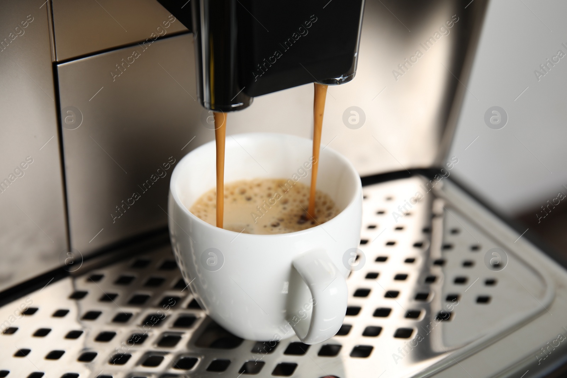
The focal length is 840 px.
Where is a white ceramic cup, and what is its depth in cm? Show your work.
Pixel: (267, 260)
Opposite edges: (229, 136), (304, 342)
Span in the image = √((304 - 229)² + (342 - 136)²) = 219 px
Physical span ≈ 9.2 cm
Distance from the camera = focal length · physical span / span in the image = 840 · 9.2 / 219 = 35.3 cm
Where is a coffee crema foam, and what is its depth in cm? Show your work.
Pixel: (266, 207)
Opposite edges: (191, 207), (337, 208)
Span in the image = √((337 - 191)² + (208 - 207)²) = 146 px
Physical span ≈ 7.0 cm
Distance from the camera = focal length · physical span / span in the image = 840 · 7.0 / 146 = 40.3 cm
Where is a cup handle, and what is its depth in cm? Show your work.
Pixel: (321, 297)
Opposite edges: (319, 250), (323, 341)
Span in the image = √((323 - 319)² + (341 - 250)²) = 91 px
Physical span ≈ 3.7 cm
Distance from the camera = focal length · physical span / span in the image = 840 · 3.7 / 91 = 34.2 cm
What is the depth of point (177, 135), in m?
0.41
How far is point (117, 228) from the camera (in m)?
0.42
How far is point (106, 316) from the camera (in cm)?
38.9
